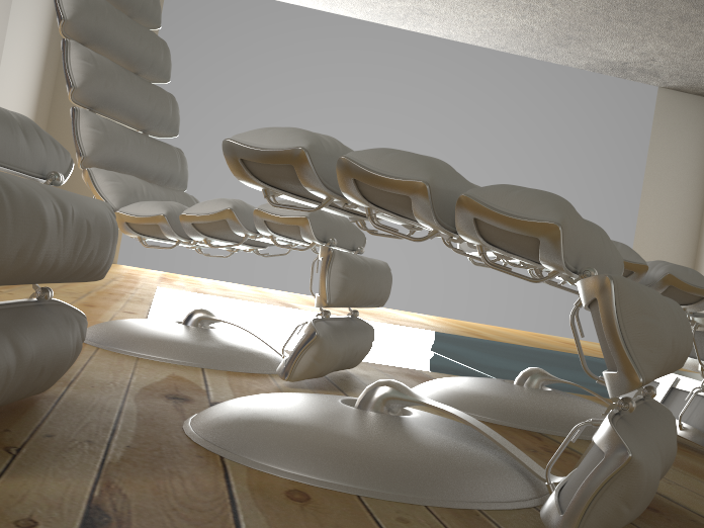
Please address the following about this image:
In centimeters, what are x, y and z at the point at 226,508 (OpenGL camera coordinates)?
(-13, -25, -91)

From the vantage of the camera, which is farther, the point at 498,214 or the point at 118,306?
the point at 118,306

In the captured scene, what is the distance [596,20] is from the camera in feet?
22.2

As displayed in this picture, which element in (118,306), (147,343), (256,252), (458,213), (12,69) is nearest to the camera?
(458,213)

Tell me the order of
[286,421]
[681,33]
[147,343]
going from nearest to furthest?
[286,421] < [147,343] < [681,33]

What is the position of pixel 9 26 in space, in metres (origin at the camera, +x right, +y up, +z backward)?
(-2.03, 1.41, -5.28)

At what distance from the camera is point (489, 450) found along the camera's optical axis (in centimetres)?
123

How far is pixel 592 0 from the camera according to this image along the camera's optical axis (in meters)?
6.33

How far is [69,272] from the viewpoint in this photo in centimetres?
113

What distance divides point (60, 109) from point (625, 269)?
20.8ft

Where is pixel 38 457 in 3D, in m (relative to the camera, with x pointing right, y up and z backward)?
(-0.34, -0.21, -0.98)

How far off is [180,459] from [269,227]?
2.91 ft

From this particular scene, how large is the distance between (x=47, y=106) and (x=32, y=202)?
665 centimetres

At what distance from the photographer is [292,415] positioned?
48.0 inches

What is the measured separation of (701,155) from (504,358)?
17.9ft

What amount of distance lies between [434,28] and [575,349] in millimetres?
3176

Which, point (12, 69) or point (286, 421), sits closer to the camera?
point (286, 421)

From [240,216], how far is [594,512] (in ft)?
3.81

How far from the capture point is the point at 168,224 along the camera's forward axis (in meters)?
1.93

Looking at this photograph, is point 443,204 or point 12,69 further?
point 12,69

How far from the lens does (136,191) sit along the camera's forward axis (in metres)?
2.04

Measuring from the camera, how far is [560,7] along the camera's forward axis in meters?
6.60

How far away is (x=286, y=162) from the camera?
111cm
